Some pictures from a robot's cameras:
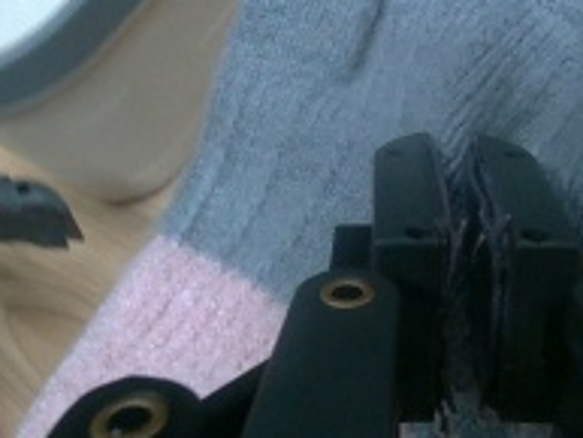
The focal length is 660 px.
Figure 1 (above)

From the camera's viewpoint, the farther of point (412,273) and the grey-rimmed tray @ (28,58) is the grey-rimmed tray @ (28,58).
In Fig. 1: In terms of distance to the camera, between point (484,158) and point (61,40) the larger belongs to point (61,40).
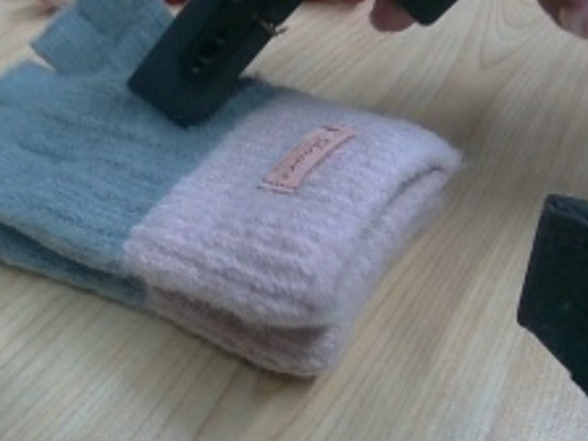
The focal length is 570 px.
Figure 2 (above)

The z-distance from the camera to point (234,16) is 0.138 m.
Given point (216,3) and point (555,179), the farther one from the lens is point (555,179).
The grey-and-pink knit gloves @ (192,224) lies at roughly 0.133 m from the camera.
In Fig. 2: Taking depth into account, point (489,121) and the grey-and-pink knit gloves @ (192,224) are 0.142 m apart.
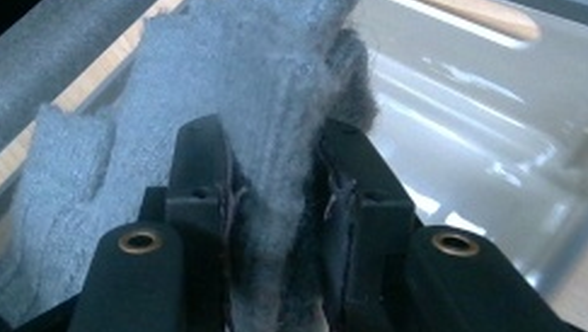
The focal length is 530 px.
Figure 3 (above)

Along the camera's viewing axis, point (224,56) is 0.112 m out.
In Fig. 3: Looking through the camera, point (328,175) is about 0.091 m away.
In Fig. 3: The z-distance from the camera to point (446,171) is 0.280 m.
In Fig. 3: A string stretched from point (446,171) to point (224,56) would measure 0.193 m.
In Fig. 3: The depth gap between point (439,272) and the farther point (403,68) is 0.239 m.
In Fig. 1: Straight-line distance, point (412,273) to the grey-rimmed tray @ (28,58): 0.134 m.
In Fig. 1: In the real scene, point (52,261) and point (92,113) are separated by 0.073 m, point to point.
